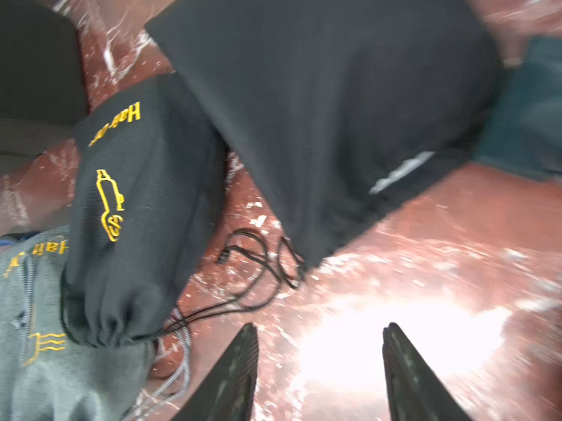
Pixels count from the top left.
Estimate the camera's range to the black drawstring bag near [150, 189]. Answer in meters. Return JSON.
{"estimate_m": 0.188}
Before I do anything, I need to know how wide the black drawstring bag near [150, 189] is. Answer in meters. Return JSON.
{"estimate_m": 0.130}
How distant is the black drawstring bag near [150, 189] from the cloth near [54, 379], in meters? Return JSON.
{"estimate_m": 0.185}
